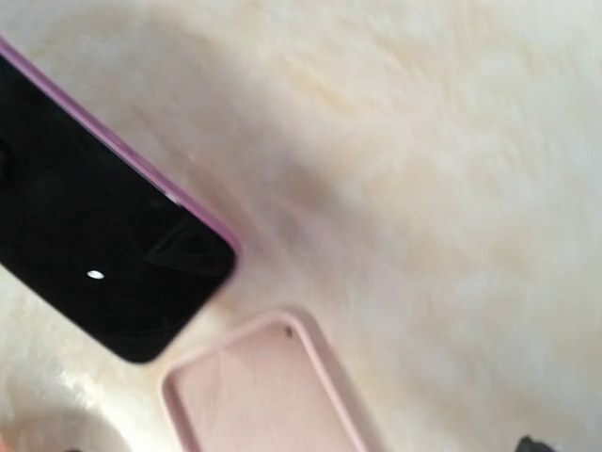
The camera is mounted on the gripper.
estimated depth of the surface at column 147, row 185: 155 millimeters.
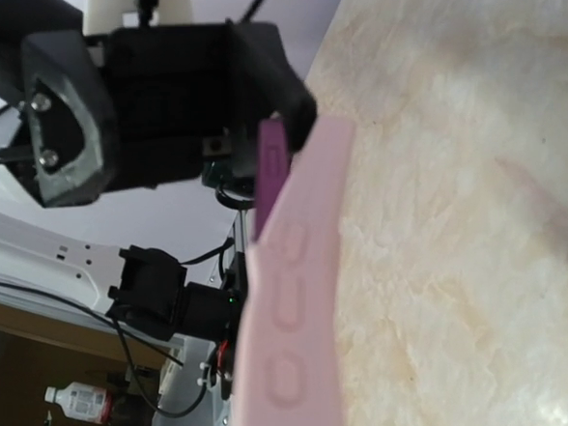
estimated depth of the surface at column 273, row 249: 82 millimeters.
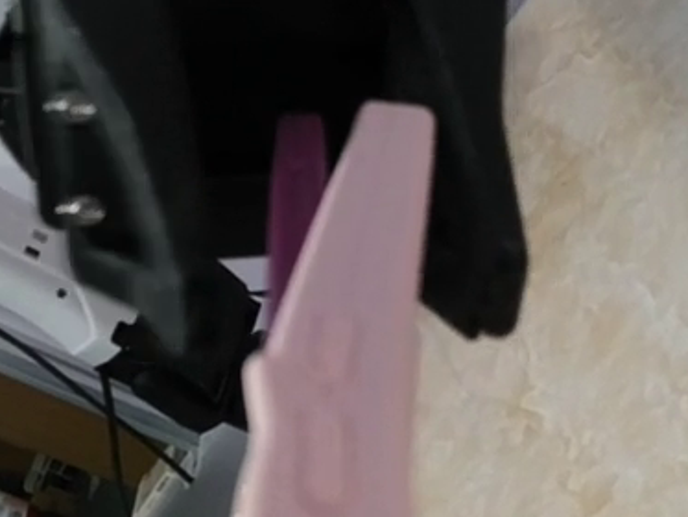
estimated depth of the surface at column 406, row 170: 110 millimeters.
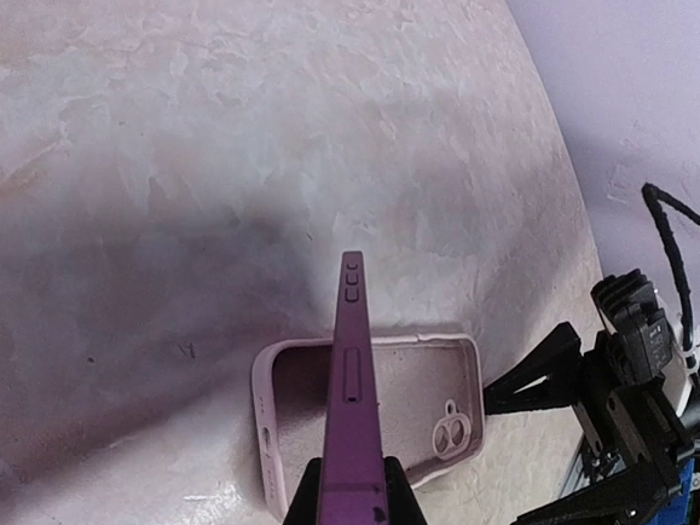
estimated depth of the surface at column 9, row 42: 106 millimeters.
